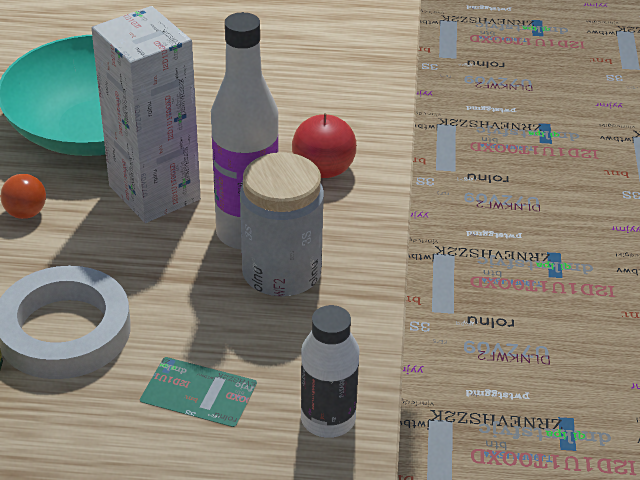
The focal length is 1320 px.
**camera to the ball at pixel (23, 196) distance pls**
4.1 feet.

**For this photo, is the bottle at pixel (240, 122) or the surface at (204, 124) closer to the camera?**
The bottle at pixel (240, 122) sits closer.

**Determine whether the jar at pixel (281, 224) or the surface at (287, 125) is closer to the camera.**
The jar at pixel (281, 224) is closer to the camera.

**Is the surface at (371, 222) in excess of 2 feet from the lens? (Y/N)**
Y

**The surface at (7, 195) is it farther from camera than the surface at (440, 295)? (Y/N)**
N

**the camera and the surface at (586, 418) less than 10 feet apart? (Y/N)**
Y

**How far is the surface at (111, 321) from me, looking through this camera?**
The surface at (111, 321) sits about 3.7 feet away.

